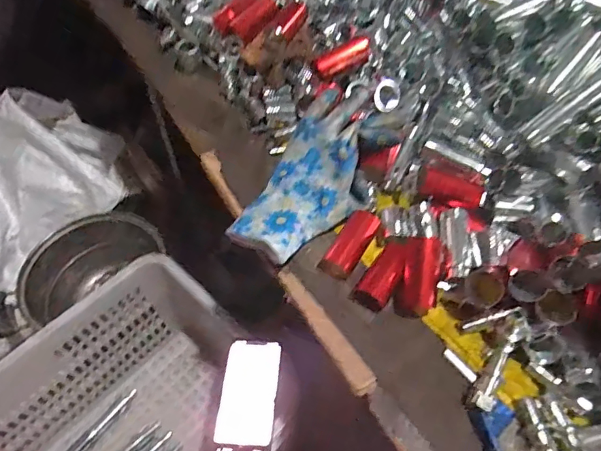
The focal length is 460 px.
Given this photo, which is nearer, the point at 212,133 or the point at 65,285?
the point at 212,133

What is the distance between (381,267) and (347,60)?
0.827ft

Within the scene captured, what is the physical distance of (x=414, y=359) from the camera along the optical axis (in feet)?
1.261

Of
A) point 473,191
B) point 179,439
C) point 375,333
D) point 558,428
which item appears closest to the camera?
point 558,428

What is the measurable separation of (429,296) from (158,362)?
73.5 centimetres

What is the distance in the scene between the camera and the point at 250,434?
61.2cm

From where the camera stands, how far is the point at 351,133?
43.7 cm

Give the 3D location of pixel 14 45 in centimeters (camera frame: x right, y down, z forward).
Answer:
(-66.4, -41.9, 112.1)

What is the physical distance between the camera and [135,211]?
108.4 centimetres

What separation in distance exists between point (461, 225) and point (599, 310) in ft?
0.438

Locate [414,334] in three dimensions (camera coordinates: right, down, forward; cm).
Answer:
(10.0, 9.5, 39.5)

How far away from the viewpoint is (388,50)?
524 mm

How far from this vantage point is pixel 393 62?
0.523 metres

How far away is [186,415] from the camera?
2.974ft

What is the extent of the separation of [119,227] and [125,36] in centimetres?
52.1

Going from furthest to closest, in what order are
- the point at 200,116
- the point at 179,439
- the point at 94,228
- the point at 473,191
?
the point at 94,228, the point at 179,439, the point at 200,116, the point at 473,191

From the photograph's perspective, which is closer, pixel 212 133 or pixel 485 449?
pixel 485 449

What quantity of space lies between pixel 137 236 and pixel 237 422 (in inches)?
24.06

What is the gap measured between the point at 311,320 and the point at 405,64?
31.1cm

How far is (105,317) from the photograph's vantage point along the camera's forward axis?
31.18 inches

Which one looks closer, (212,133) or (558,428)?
(558,428)

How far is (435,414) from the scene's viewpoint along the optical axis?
36.0 cm

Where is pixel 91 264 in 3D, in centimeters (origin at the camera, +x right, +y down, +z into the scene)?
(-46.6, 8.8, 106.5)
